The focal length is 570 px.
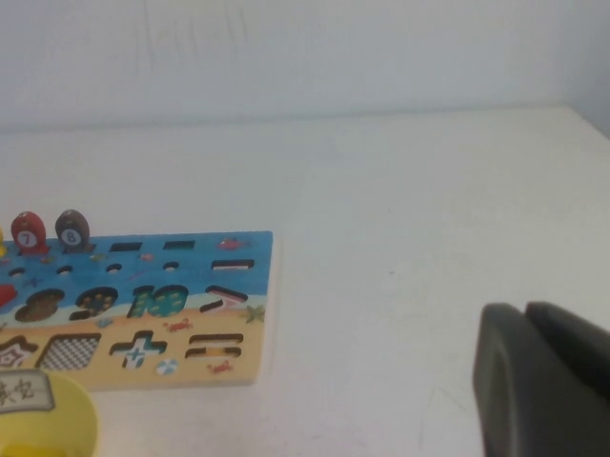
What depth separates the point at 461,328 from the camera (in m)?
0.37

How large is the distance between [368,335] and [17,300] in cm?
25.9

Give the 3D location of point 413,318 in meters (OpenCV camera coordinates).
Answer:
(0.077, 0.056, 0.385)

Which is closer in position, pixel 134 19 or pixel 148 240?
pixel 148 240

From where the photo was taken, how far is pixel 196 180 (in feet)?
1.98

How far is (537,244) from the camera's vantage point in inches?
17.76

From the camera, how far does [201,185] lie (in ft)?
1.95

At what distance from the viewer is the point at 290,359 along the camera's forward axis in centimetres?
36.0

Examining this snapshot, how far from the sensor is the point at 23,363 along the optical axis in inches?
14.58

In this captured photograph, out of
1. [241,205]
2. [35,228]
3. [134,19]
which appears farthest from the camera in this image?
[134,19]

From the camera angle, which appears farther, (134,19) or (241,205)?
(134,19)

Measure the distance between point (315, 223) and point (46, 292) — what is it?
22.3 centimetres

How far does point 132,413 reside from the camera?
331 mm

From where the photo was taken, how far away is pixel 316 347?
1.205 feet

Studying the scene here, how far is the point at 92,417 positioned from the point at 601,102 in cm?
69.6

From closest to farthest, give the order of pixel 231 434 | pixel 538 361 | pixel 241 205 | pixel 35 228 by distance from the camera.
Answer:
pixel 538 361 < pixel 231 434 < pixel 35 228 < pixel 241 205

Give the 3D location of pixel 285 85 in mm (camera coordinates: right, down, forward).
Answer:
(-15, -185, 709)

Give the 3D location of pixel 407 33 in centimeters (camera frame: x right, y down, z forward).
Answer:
(12.8, -23.5, 67.5)

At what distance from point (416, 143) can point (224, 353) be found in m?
0.38

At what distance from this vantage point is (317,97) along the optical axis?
0.72 metres

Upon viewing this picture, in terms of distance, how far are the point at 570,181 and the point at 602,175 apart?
1.31 inches

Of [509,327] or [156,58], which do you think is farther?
[156,58]

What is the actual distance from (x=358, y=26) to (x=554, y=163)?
26.8 cm
